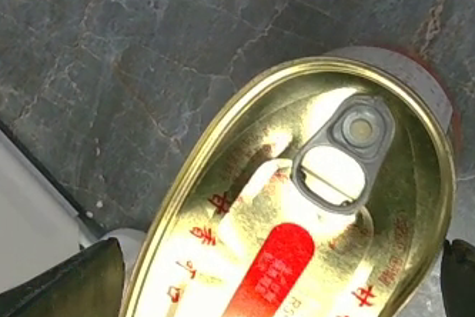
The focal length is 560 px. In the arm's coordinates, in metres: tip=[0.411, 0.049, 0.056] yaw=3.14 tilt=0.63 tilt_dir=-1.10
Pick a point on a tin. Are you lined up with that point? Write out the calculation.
Tin: at (301, 224)
Spot straight below the gripper: (287, 250)
Offset right in the image ≈ 0.004 m
Offset up in the image ≈ 0.009 m
Image right, in the arm's axes = (cos(yaw), sin(yaw)) = (cos(3.14), sin(3.14)) = (-1.000, 0.002)
Image up, in the arm's axes = (-sin(yaw), cos(yaw)) = (-0.002, -1.000)
Move = offset right × image right + offset up × image up = 0.004 × (-1.000, 0.002) + 0.009 × (-0.002, -1.000) = (-0.004, -0.009) m
Goal = tip + move = (0.411, 0.049) + (-0.004, -0.009) = (0.407, 0.040) m
Distance to move = √((-0.004)² + (-0.009)²) = 0.010 m
Lined up (within 0.02 m)? 0.010 < 0.02, so yes
